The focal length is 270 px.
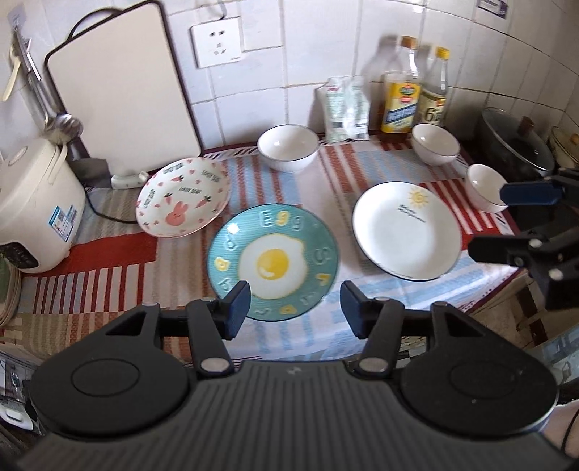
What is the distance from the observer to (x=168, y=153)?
498 millimetres

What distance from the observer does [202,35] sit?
1.207 ft

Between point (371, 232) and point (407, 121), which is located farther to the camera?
point (407, 121)

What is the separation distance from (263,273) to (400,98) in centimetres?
43.4

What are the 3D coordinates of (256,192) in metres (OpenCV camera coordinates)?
(-0.066, -0.059, 0.482)

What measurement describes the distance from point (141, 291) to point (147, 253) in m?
0.071

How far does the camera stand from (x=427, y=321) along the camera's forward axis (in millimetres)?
84

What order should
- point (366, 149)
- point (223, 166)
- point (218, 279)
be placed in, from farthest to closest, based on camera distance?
point (366, 149) > point (223, 166) > point (218, 279)

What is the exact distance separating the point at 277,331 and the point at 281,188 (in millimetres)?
257

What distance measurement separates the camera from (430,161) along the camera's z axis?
20.17 inches

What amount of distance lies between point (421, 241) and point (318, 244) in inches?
6.80

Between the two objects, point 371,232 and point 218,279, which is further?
point 371,232

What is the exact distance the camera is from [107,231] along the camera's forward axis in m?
0.431

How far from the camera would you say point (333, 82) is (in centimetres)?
49.9

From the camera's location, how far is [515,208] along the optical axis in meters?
0.505

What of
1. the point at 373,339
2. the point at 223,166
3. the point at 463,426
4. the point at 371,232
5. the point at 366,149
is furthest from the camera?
the point at 366,149

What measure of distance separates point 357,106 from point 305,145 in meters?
0.150

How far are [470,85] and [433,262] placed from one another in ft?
1.712

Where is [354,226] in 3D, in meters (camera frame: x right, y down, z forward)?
(0.093, 0.002, 0.402)

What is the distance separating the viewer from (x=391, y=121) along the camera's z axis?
52.7cm

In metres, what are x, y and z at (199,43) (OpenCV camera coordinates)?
(-0.166, -0.322, 0.379)

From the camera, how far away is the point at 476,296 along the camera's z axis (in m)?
0.424

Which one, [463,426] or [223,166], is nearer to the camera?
[463,426]
